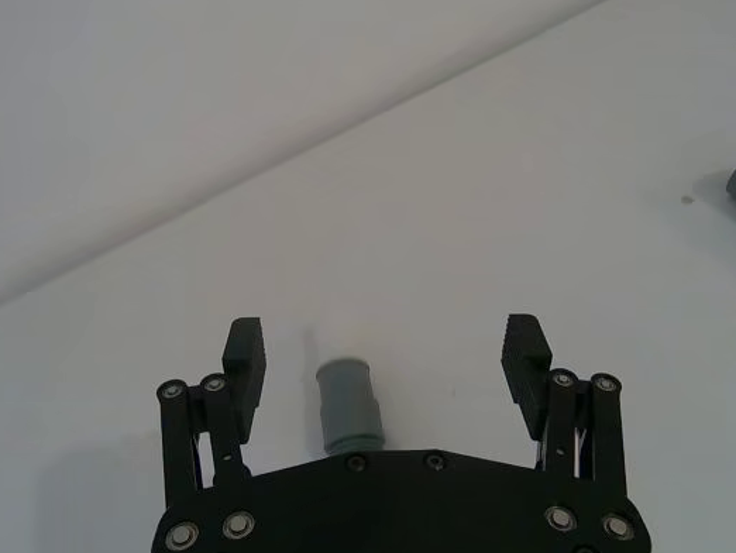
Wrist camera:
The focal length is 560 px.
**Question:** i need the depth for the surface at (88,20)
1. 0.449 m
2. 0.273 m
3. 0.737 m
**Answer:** 2

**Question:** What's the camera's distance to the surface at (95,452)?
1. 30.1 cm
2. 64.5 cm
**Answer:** 1

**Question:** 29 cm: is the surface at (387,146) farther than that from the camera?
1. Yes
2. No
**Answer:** 1

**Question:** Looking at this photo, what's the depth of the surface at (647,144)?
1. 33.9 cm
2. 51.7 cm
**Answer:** 1

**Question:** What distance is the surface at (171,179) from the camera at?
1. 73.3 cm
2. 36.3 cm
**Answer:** 2

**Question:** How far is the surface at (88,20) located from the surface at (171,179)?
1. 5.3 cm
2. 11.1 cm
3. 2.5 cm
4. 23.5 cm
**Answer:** 2

